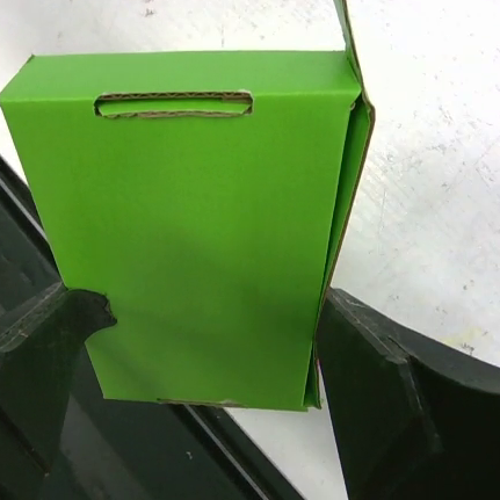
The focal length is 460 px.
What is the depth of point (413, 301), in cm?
21.4
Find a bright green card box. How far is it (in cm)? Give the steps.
Location: (180, 222)
Endpoints: (56, 261), (356, 186)
Size in the image = √((356 - 56)² + (261 - 186)²) = 309 px
Actual size ≈ 8.4 cm
Depth = focal length · actual size / size in the image = 460 · 8.4 / 309 = 12.5 cm
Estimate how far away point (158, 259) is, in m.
0.127
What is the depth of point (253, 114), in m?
0.097
